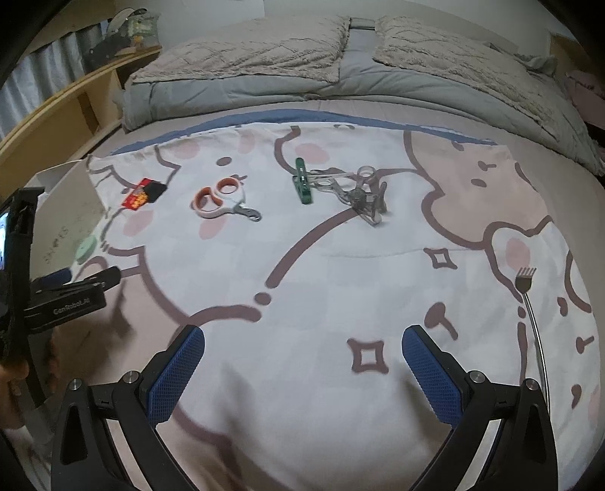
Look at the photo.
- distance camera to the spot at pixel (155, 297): 6.9in
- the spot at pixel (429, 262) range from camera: 6.9in
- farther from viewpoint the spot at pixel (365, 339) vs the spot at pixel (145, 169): the spot at pixel (145, 169)
